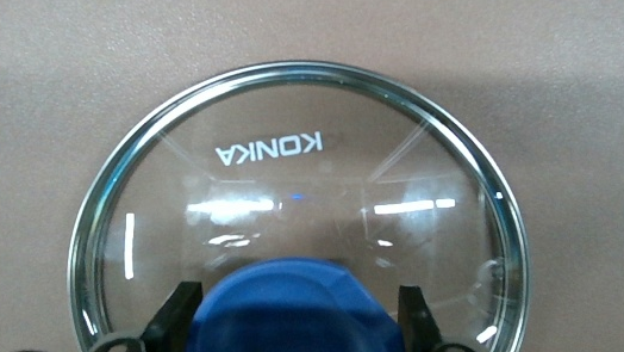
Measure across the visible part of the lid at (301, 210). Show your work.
True size ~ 16.5 cm
Opposite edges: (83, 201), (519, 219)
Apparent size = sqrt((519 - 83)**2 + (219 - 201)**2) = 436 px
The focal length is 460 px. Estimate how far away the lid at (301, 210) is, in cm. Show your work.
Depth = focal length * true size / apparent size = 460 * 16.5 / 436 = 17.4 cm
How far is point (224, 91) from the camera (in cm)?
17.1
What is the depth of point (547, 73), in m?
0.176
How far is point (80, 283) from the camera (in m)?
0.173
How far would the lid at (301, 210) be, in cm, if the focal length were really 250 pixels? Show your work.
Depth = focal length * true size / apparent size = 250 * 16.5 / 436 = 9.5 cm
